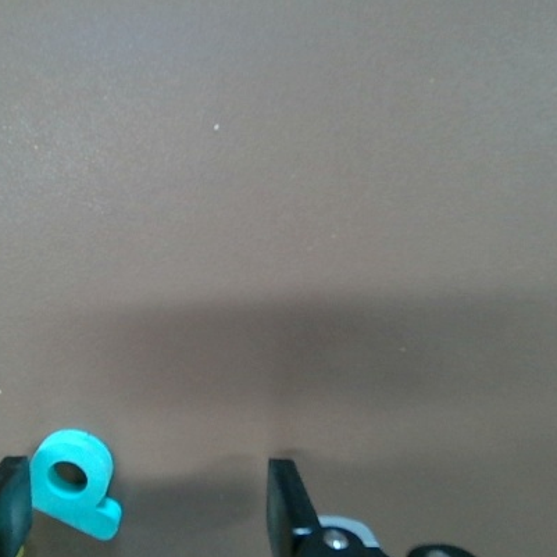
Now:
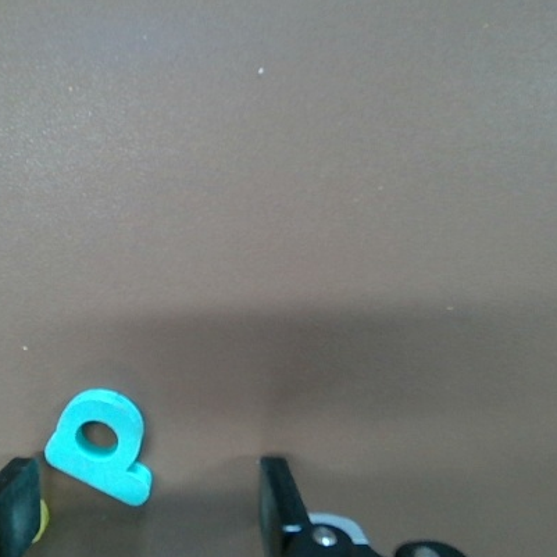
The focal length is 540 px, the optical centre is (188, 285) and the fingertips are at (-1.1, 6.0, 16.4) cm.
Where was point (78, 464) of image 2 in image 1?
[50, 502]
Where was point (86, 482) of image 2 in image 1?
[58, 519]
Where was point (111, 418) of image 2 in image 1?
[80, 459]
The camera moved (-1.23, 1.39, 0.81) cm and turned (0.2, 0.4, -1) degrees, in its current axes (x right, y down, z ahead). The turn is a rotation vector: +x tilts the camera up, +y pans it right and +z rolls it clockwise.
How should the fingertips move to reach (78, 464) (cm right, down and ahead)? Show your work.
Match in image 1: (50, 502)
Lens distortion: small
Corrected for the turn = (50, 502) rotated by (-0.2, -0.4, 1) degrees = (42, 502)
Shift in y = 502 − 464 = 38 px
Pixels from centre = 502 − 285 = 217 px
Depth = (focal length × move down − pixels from centre × move ahead) ÷ shift = (540 × 1.39 − 217 × 0.81) ÷ 38 = (750.6 − 175.77) ÷ 38 = 574.83 ÷ 38 = 15.1 cm
Right of the camera = (x − centre x) × depth ÷ focal length = (78 − 188) × 15.1 ÷ 540 = -3.1 cm
Down from the camera = (y − centre y) × depth ÷ focal length = (464 − 285) × 15.1 ÷ 540 = 5.0 cm
From the fingertips = (right, down, depth) − fingertips = (-3.1, 5.0, 15.1) − (-1.1, 6.0, 16.4) = (-2.0, -1.0, -1.3) cm
Between the fingers? maybe
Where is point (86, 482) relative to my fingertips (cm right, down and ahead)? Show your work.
Match in image 1: (58, 519)
Lens distortion: small
Corrected for the turn = (58, 519) rotated by (-0.2, -0.4, 1) degrees = (50, 519)
Shift in y = 519 − 482 = 37 px
Pixels from centre = 519 − 285 = 234 px
Depth = (focal length × move down − pixels from centre × move ahead) ÷ shift = (540 × 1.39 − 234 × 0.81) ÷ 37 = (750.6 − 189.54) ÷ 37 = 561.06 ÷ 37 = 15.2 cm
Right of the camera = (x − centre x) × depth ÷ focal length = (86 − 188) × 15.2 ÷ 540 = -2.9 cm
Down from the camera = (y − centre y) × depth ÷ focal length = (482 − 285) × 15.2 ÷ 540 = 5.5 cm
From the fingertips = (right, down, depth) − fingertips = (-2.9, 5.5, 15.2) − (-1.1, 6.0, 16.4) = (-1.8, -0.5, -1.2) cm
Between the fingers? yes
